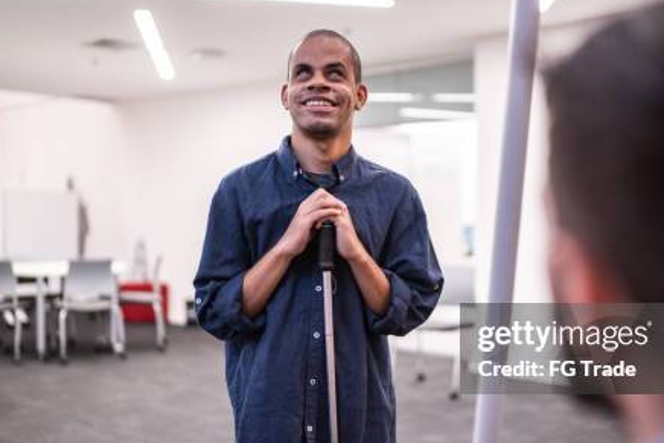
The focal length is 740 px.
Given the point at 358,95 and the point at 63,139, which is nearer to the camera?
the point at 358,95

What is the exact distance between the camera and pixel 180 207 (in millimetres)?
10023

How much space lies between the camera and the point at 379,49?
7.19m

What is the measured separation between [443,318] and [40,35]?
4.45m

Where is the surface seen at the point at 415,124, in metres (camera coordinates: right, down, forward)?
(0.84, -0.99, 7.55)

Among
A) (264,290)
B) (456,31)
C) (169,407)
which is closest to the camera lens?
(264,290)

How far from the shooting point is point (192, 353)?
7416 millimetres

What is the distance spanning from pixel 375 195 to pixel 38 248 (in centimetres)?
1006

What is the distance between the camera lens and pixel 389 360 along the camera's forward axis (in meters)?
1.47

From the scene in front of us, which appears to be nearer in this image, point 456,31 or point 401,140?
point 456,31

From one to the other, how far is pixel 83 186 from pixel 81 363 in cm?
514

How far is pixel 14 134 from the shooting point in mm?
12667

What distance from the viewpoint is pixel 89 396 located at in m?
5.52

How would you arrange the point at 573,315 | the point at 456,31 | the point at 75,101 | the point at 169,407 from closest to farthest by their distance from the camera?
the point at 573,315 < the point at 169,407 < the point at 456,31 < the point at 75,101

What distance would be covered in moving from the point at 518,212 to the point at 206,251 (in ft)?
5.13

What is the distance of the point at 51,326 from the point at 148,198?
8.29ft

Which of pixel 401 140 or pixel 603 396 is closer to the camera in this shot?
pixel 603 396

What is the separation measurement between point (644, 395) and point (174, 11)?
20.1 feet

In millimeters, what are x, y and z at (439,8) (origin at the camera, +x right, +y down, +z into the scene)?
(841, -1664, 5829)

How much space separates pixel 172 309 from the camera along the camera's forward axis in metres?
9.92

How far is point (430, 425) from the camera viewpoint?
4720 millimetres

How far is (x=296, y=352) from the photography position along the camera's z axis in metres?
1.34

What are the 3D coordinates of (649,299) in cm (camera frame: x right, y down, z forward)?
(17, 4, 39)
